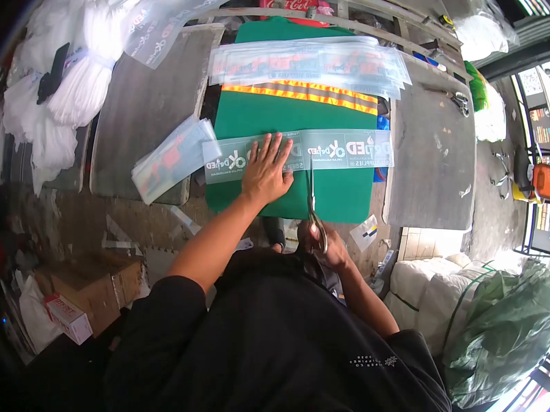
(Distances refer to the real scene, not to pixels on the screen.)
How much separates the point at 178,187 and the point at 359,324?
19.58 inches

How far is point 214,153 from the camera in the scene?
47.2cm

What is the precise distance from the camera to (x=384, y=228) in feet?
4.34

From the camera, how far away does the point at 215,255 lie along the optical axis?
35.0cm

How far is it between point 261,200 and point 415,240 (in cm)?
157.7

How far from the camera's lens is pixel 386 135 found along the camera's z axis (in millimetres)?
479

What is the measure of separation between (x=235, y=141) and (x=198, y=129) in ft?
0.33

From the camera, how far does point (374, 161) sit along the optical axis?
0.48m

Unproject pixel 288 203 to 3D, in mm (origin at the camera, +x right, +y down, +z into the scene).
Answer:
(32, -7, 511)

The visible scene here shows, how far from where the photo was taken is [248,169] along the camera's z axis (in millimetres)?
459

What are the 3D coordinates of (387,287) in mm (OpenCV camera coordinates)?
(824, 617, 1336)

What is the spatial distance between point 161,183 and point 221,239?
0.25 metres

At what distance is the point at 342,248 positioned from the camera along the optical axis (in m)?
0.41

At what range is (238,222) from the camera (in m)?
0.40

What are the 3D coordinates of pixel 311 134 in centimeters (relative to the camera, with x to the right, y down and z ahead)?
(8.4, -16.8, 47.2)

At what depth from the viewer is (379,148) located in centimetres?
47.9

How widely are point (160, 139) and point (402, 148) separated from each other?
25.08 inches

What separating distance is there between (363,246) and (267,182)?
1124 millimetres
